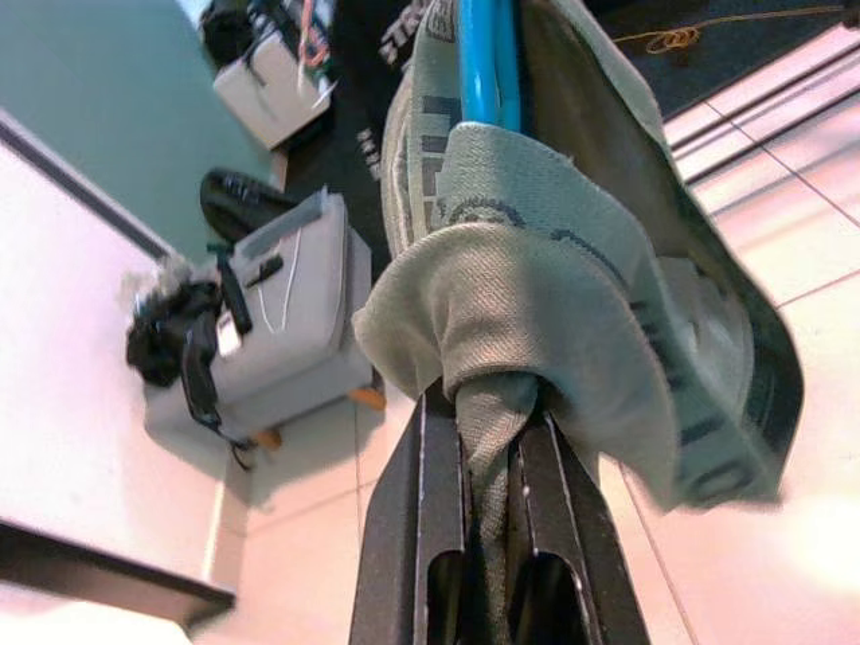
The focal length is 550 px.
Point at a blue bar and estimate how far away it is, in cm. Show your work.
Location: (487, 61)
Edges: (459, 67), (517, 64)
Size in the image = sqrt((517 - 459)**2 + (67 - 64)**2) = 58 px
Real size ~ 1.2 cm
Distance = focal length * real size / size in the image = 550 * 1.2 / 58 = 11.4 cm
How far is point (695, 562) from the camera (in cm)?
76.3
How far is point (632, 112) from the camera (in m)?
0.136
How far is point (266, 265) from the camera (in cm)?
113.7
